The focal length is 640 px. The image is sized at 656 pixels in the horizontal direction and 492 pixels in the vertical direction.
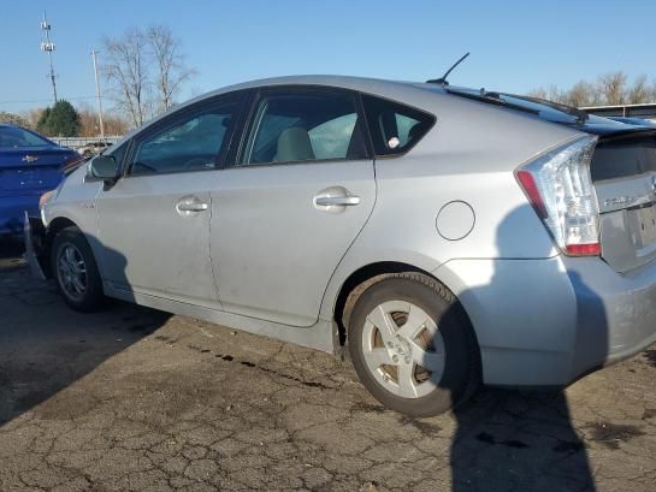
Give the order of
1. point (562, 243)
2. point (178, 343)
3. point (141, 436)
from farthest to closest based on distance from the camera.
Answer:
point (178, 343), point (141, 436), point (562, 243)

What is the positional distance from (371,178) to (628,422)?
5.70 feet

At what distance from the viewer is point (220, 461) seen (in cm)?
284

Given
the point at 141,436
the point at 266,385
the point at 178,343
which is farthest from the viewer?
the point at 178,343

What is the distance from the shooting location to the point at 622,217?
9.39 feet

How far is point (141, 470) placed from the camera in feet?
9.12

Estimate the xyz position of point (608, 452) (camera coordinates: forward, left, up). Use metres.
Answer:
(2.79, -1.25, -0.92)

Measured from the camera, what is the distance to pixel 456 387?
2941 millimetres

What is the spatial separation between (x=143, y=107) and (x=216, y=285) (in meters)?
40.1

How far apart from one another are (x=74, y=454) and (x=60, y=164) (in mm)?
5334

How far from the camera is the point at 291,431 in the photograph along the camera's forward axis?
123 inches

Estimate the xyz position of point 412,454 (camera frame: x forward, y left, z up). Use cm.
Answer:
(284, -38, -94)

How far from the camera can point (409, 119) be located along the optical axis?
315 centimetres

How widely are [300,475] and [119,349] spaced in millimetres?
2127

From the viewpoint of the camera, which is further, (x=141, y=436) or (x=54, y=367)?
(x=54, y=367)

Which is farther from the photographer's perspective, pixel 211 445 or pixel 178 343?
pixel 178 343

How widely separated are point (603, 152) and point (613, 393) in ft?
4.46

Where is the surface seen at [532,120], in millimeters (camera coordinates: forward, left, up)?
(2856, -925, 566)

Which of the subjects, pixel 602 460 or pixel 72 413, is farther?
pixel 72 413

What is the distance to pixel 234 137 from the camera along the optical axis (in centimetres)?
381

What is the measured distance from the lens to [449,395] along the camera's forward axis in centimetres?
297

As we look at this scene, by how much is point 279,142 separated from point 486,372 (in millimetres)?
1711

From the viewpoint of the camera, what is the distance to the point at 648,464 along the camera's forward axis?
8.76 ft
